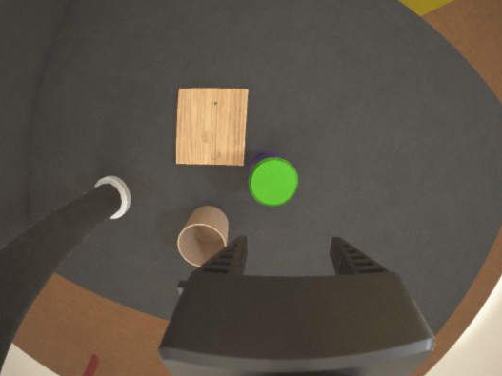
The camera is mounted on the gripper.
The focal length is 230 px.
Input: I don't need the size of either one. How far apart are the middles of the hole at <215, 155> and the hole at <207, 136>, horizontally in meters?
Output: 0.037
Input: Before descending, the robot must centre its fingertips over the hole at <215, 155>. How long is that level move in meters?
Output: 0.090
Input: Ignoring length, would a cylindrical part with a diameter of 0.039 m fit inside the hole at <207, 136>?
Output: no
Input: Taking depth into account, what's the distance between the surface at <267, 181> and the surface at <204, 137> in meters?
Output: 0.160
